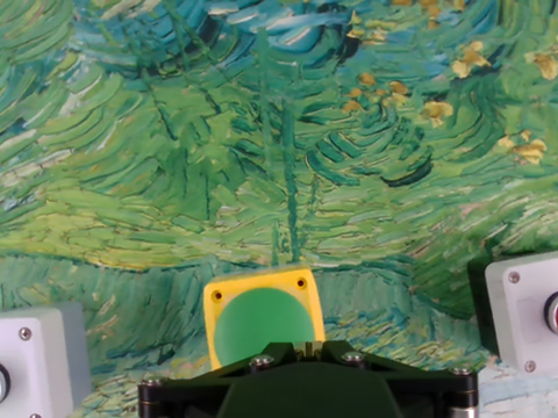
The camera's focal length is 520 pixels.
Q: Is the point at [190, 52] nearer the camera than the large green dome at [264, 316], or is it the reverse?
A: large green dome at [264, 316]
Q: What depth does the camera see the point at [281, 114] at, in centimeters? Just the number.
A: 40.3
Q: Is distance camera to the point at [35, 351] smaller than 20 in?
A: Yes.
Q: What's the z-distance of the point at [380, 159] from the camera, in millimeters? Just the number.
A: 402
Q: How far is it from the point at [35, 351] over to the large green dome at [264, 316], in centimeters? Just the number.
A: 14.2
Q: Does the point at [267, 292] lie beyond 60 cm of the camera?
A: No.
